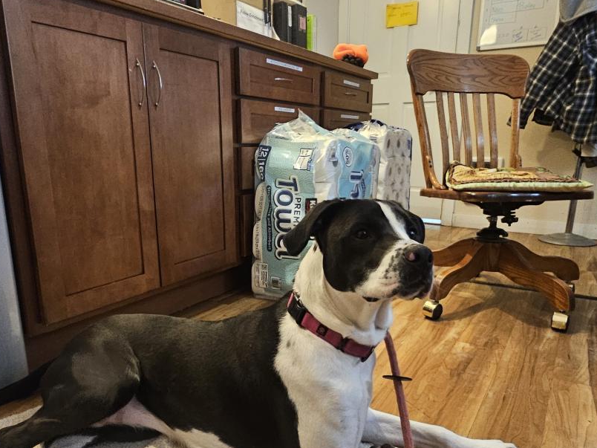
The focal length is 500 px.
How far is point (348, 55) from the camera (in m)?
3.391
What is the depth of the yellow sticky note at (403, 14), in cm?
442.2
